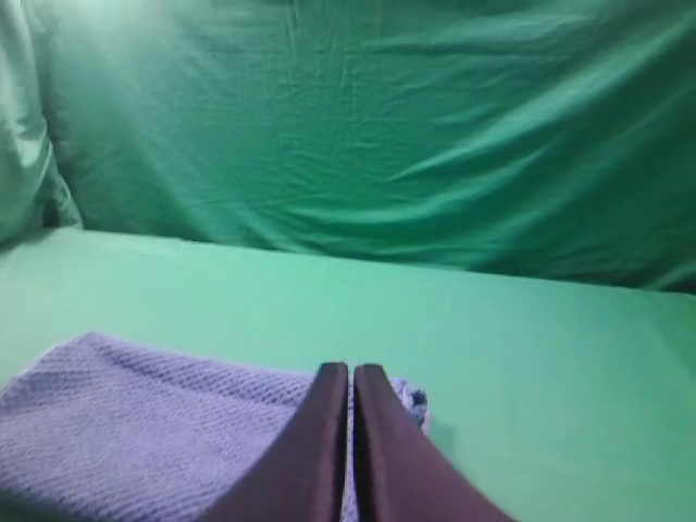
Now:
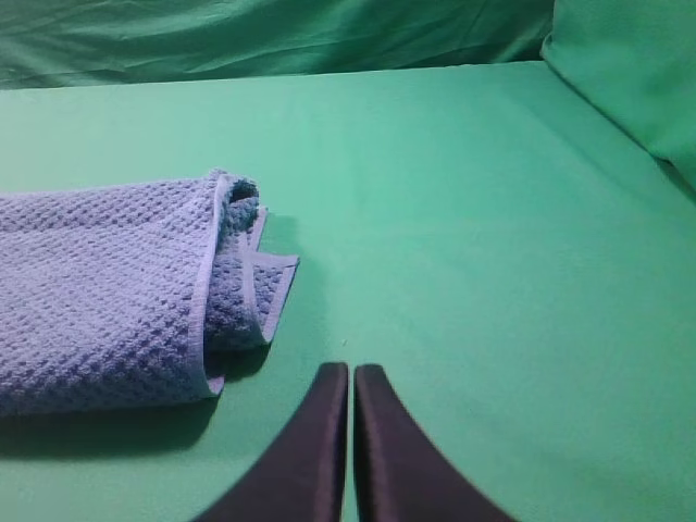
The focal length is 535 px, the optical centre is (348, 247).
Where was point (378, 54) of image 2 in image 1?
[539, 263]
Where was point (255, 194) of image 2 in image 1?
[424, 402]
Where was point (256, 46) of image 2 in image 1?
[432, 241]
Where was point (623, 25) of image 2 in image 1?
out of view
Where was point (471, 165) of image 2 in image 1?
[615, 406]
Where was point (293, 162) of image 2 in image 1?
[454, 366]
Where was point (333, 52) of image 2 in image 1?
[497, 256]
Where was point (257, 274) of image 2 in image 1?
hidden
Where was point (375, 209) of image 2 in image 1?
[523, 433]
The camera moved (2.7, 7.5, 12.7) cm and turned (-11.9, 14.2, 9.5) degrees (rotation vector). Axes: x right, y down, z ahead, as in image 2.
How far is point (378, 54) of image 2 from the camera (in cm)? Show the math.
Match in image 1: (539, 263)
Lens distortion: small
Without the rotation = (539, 263) rotated by (11.9, -14.2, -9.5) degrees = (392, 133)
Disparity in y = 133 - 54 = 79 px
Pixels from centre = 133 - 247 = -114 px
Depth = (focal length * move down - pixels from centre * move ahead) / disparity = (535 * 7.5 - (-114) * 12.7) / 79 = (4012.5 - (-1447.8)) / 79 = 5460.3 / 79 = 69.1 cm
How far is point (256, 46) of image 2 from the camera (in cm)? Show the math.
Match in image 1: (432, 241)
Lens distortion: small
Without the rotation = (432, 241) rotated by (11.9, -14.2, -9.5) degrees = (288, 125)
Disparity in y = 125 - 46 = 79 px
Pixels from centre = 125 - 247 = -122 px
Depth = (focal length * move down - pixels from centre * move ahead) / disparity = (535 * 7.5 - (-122) * 12.7) / 79 = (4012.5 - (-1549.4)) / 79 = 5561.9 / 79 = 70.4 cm
